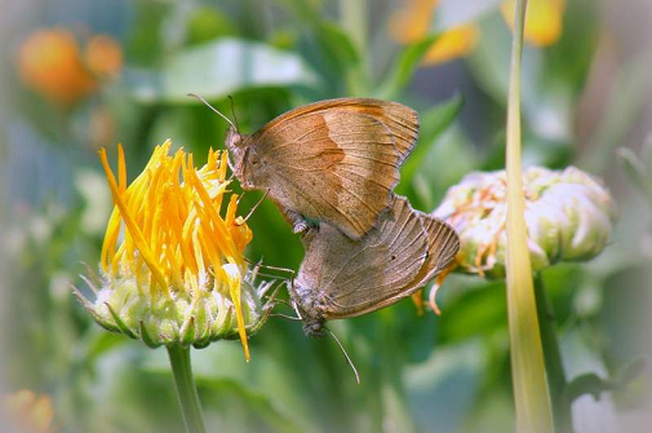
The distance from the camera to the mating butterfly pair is 225mm.
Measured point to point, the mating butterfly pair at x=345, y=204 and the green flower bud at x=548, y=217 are 30mm apart.
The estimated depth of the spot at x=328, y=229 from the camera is 226mm.
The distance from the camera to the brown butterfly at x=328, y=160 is 229mm.
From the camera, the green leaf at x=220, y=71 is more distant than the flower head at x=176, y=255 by 80mm.
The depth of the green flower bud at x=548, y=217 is 222mm.
